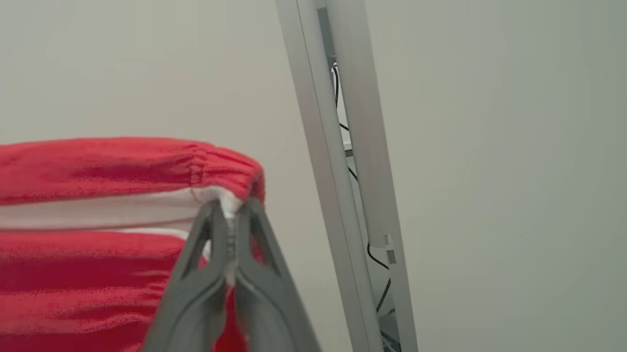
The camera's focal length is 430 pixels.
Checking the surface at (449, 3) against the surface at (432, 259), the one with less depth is the surface at (449, 3).
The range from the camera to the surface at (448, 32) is 0.414 m.
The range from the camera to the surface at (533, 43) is 0.418 m.
